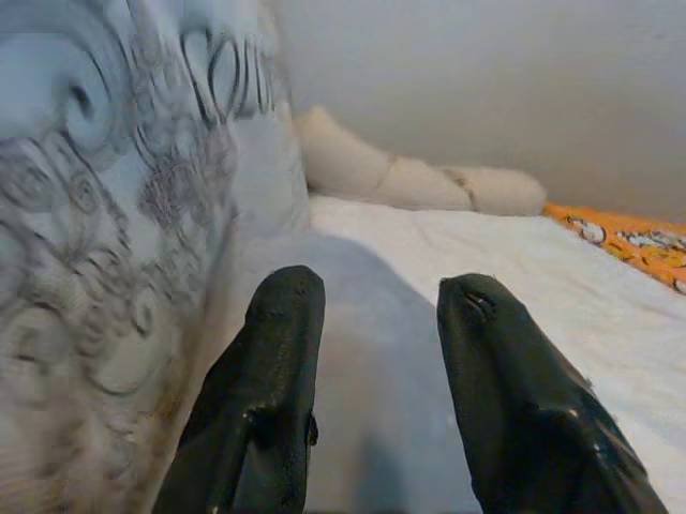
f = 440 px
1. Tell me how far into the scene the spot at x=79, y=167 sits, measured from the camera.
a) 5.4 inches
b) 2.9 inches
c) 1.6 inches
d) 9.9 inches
a
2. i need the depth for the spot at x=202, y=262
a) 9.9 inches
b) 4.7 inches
a
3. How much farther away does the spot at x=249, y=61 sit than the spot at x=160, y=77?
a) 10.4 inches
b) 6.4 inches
b
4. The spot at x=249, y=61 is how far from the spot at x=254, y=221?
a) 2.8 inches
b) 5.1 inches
b
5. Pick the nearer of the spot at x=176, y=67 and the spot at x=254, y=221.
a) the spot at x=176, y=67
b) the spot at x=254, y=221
a
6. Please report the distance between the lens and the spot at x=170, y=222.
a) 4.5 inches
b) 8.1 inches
b
